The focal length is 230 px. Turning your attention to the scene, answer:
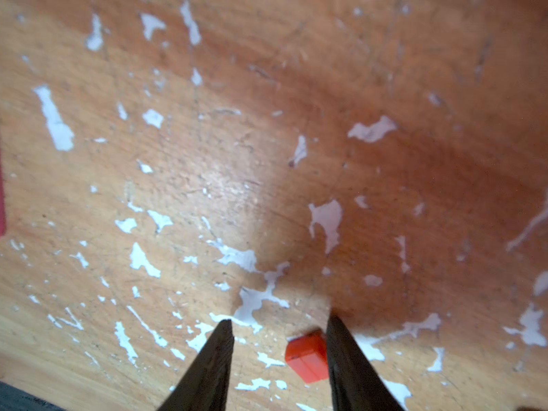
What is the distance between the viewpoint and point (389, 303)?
0.281 feet

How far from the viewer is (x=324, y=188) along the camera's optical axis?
0.071m

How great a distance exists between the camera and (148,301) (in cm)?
11.2

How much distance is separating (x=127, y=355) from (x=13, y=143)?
0.114 metres

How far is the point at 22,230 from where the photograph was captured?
10.8 cm

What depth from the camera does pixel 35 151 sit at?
8.7 centimetres

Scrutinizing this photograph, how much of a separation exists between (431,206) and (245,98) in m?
0.062

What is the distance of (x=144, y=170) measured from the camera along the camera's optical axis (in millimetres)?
81

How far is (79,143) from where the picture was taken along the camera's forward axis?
82 millimetres

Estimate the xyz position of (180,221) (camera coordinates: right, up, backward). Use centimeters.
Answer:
(-3.5, -0.5, -8.8)

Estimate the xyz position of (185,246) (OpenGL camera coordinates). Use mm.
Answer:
(-35, -15, -93)

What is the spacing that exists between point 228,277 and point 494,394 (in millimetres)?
120

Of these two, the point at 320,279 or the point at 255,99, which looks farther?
the point at 320,279

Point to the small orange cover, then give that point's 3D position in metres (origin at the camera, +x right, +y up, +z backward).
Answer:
[306,355], at (0.014, -0.059, -0.097)

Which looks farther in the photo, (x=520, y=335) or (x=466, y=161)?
(x=520, y=335)

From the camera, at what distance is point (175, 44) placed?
0.205 ft

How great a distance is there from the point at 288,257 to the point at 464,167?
6.0 centimetres
